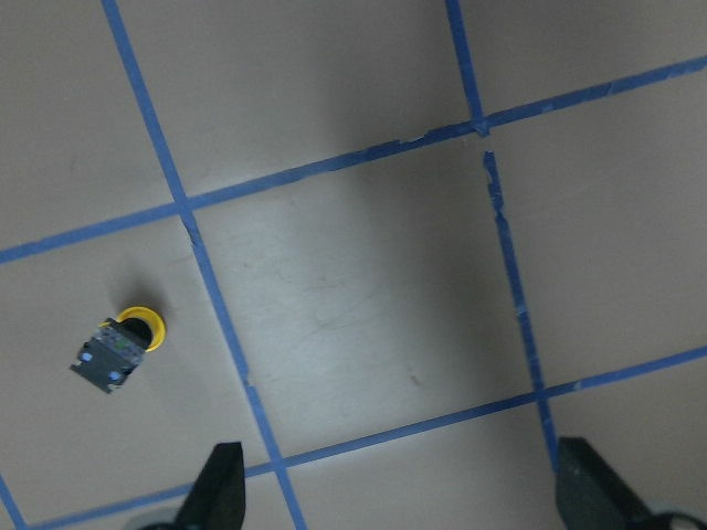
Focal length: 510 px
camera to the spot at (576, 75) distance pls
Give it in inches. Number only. 15.3
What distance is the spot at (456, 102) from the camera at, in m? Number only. 0.389
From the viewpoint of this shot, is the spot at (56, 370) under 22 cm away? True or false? False
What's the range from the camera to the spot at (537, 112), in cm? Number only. 39.3
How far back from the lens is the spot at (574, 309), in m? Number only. 0.432
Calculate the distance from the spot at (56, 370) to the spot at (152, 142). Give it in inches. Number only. 8.2
